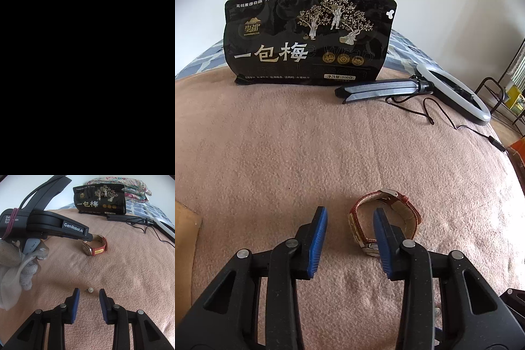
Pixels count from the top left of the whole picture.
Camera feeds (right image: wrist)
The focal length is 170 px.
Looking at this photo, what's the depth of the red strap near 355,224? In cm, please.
The camera is 12.4 cm from the red strap near 355,224.
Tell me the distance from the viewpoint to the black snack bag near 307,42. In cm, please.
Looks like 16.2 cm.
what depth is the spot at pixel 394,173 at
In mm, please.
The camera is 172 mm from the spot at pixel 394,173.
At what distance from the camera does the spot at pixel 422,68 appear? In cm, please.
Looks like 33.0 cm.
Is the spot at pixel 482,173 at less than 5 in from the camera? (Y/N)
N
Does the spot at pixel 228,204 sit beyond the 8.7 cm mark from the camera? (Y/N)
Y
